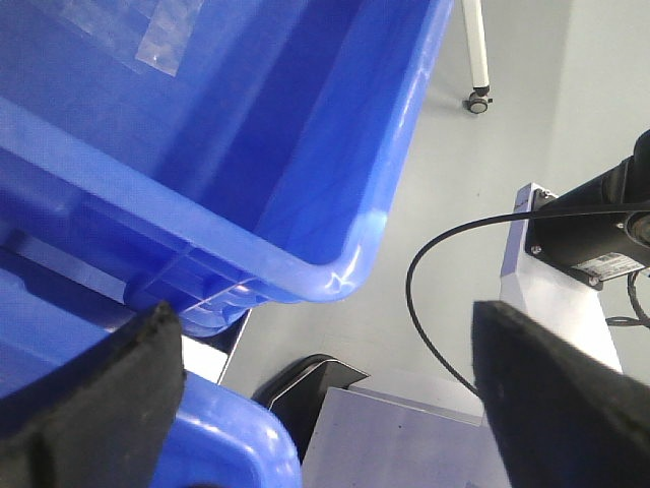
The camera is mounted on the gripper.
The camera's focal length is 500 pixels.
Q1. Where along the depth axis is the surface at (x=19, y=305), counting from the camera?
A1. I'd say 146 mm.

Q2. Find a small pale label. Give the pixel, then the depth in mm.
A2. (x=611, y=266), 471 mm

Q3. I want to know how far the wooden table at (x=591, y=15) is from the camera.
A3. I don't see the wooden table anywhere in the frame.

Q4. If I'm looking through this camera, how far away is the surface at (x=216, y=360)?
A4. 310 mm.

